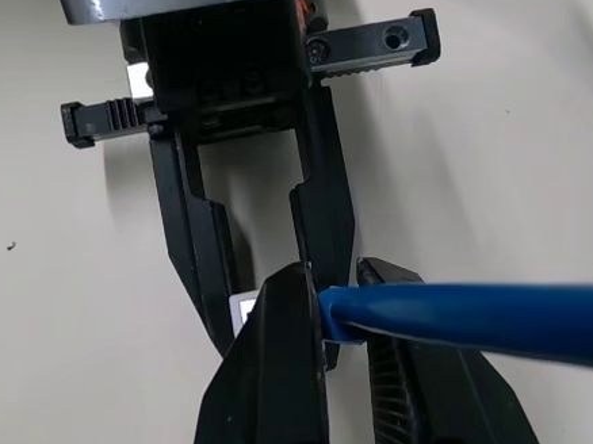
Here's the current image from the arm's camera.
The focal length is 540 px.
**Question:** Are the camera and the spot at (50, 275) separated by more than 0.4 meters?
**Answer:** nope

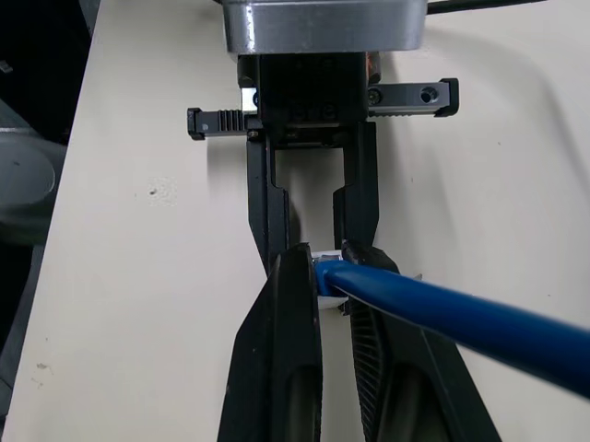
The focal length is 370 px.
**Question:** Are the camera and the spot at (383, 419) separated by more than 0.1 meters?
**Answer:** nope

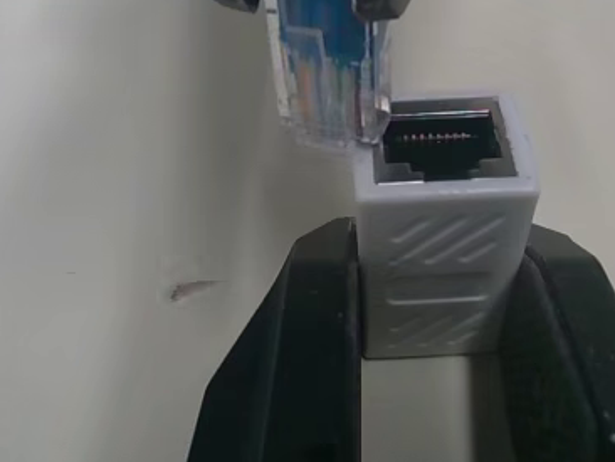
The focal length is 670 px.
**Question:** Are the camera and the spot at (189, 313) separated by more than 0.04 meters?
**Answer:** yep

